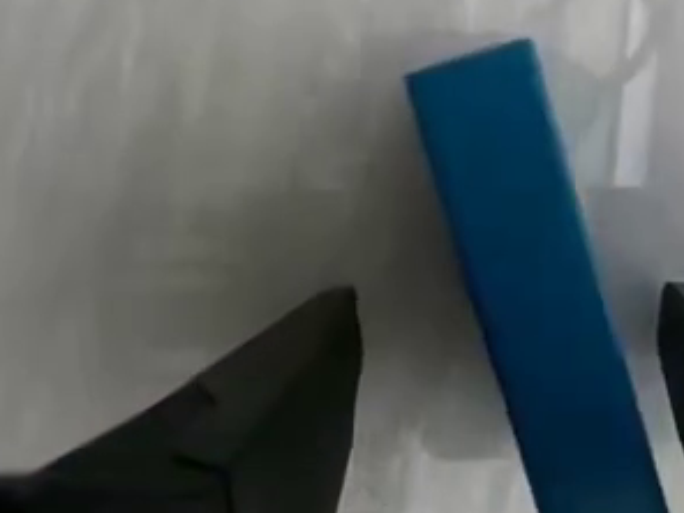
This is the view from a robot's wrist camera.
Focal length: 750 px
What is the depth value of the blue block near x=532, y=303? Answer in a sentence.
I'd say 8.8 centimeters.
Can you tell how far the surface at x=673, y=449 is from the camera? Answer in a sentence.
It's 11.9 centimeters away.
Which object lies further away from the lens, the surface at x=102, y=454 or the surface at x=162, y=160? Answer in a sentence.
The surface at x=162, y=160 is deeper.
How far is the surface at x=135, y=12 from where the picture was taken? Answer in a sentence.
That's 11.3 centimeters.
